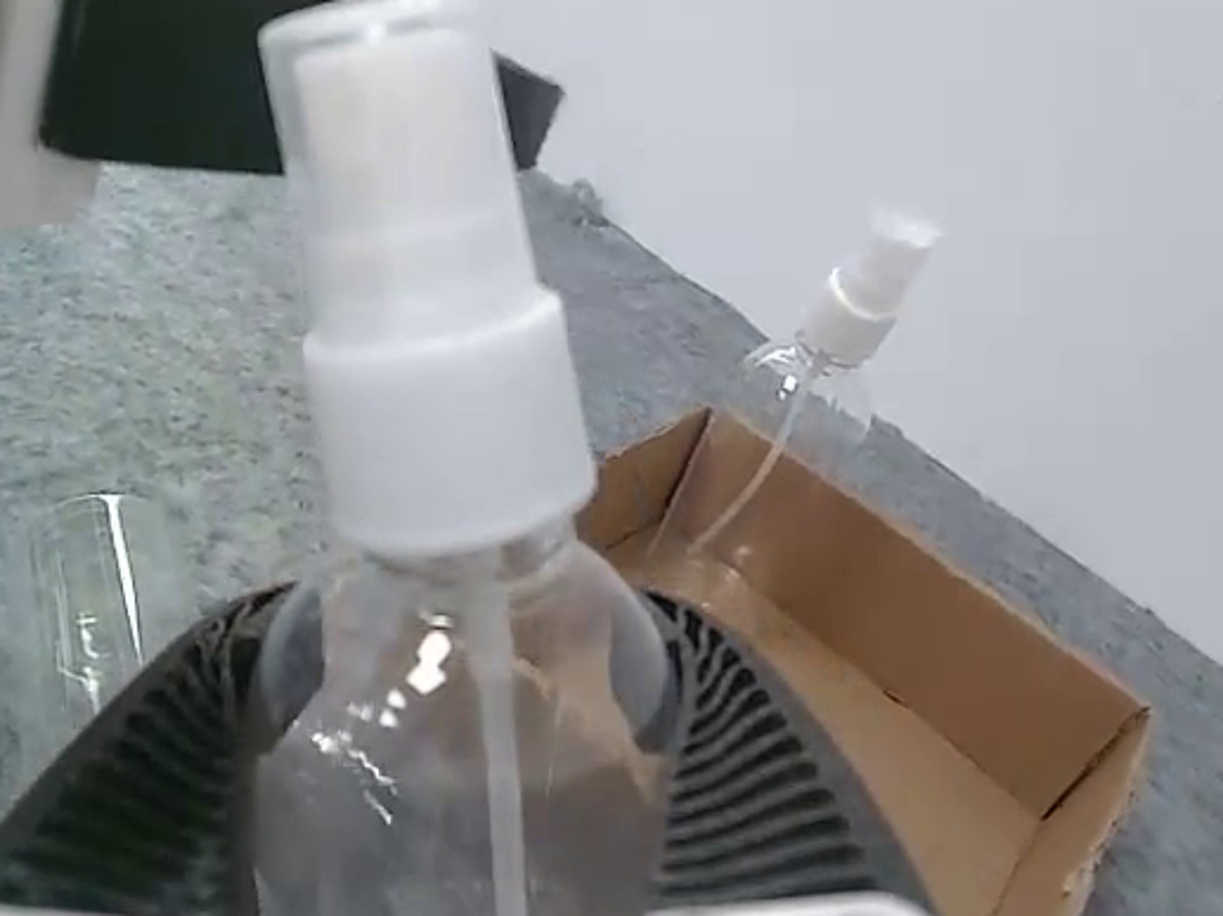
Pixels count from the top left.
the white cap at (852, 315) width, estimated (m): 0.019
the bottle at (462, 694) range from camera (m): 0.094
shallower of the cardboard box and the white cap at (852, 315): white cap
